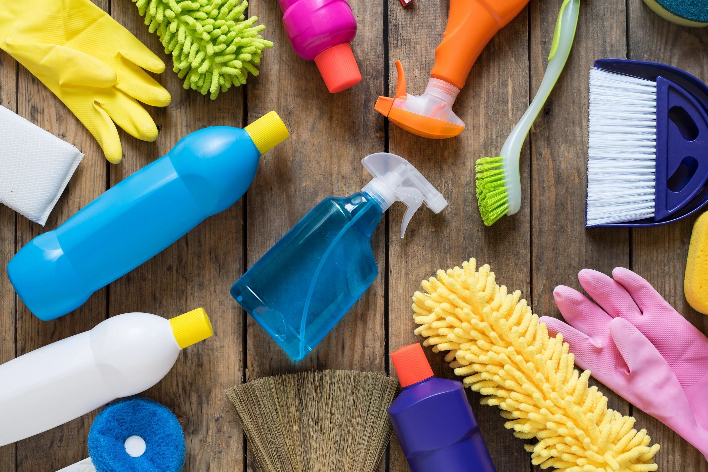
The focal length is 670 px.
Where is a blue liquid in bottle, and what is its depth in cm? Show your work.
Position in the image: (313, 273)
Edge pixels: (266, 331), (372, 198)
Apparent size = √((372 − 266)² + (331 − 198)²) = 170 px
Actual size ≈ 14.9 cm
Distance = focal length × actual size ÷ apparent size = 670 × 14.9 ÷ 170 = 58.7 cm
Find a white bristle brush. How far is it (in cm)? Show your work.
Position in the image: (621, 148)
Edge pixels: (618, 221), (621, 76)
Apparent size = √((621 − 618)² + (221 − 76)²) = 145 px
Actual size ≈ 13.4 cm
Distance = focal length × actual size ÷ apparent size = 670 × 13.4 ÷ 145 = 61.9 cm
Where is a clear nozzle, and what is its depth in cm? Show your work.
Position in the image: (400, 185)
Edge pixels: (362, 159), (439, 212)
Apparent size = √((439 − 362)² + (212 − 159)²) = 93 px
Actual size ≈ 8.2 cm
Distance = focal length × actual size ÷ apparent size = 670 × 8.2 ÷ 93 = 59.1 cm
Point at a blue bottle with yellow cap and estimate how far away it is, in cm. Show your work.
Position in the image: (141, 215)
Edge pixels: (20, 296), (281, 122)
Apparent size = √((281 − 20)² + (296 − 122)²) = 314 px
Actual size ≈ 26.4 cm
Distance = focal length × actual size ÷ apparent size = 670 × 26.4 ÷ 314 = 56.3 cm
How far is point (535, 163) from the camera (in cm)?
62.9
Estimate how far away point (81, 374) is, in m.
0.561
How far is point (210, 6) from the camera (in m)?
0.571
